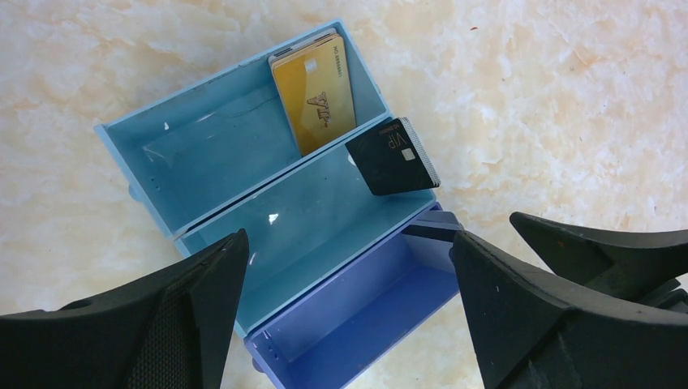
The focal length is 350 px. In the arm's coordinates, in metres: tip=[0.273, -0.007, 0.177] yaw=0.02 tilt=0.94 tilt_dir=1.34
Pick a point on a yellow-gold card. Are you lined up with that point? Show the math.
Yellow-gold card: pixel (311, 72)
Where the gripper would land if lowered straight down: (290, 222)
Gap right in the image ≈ 0.004 m
Gap up in the image ≈ 0.108 m
Image right, in the arm's axes = (cos(yaw), sin(yaw)) = (cos(0.02), sin(0.02)) = (1.000, 0.020)
Image up, in the arm's axes = (-sin(yaw), cos(yaw)) = (-0.020, 1.000)
Move = gap right × image right + gap up × image up = 0.004 × (1.000, 0.020) + 0.108 × (-0.020, 1.000) = (0.002, 0.108) m
New position = tip + move = (0.273, -0.007) + (0.002, 0.108) = (0.275, 0.101) m
Length of the move = √(0.002² + 0.108²) = 0.108 m
Lined up (within 0.02 m)? 0.108 ≥ 0.02, so no
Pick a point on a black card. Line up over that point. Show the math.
Black card: pixel (385, 150)
Where the gripper would land if lowered straight down: (290, 222)
Gap right in the image ≈ 0.063 m
Gap up in the image ≈ 0.057 m
Image right, in the arm's axes = (cos(yaw), sin(yaw)) = (cos(0.02), sin(0.02)) = (1.000, 0.020)
Image up, in the arm's axes = (-sin(yaw), cos(yaw)) = (-0.020, 1.000)
Move = gap right × image right + gap up × image up = 0.063 × (1.000, 0.020) + 0.057 × (-0.020, 1.000) = (0.062, 0.058) m
New position = tip + move = (0.273, -0.007) + (0.062, 0.058) = (0.335, 0.051) m
Length of the move = √(0.062² + 0.058²) = 0.085 m
Lined up before the move (within 0.02 m)? 0.085 ≥ 0.02, so no
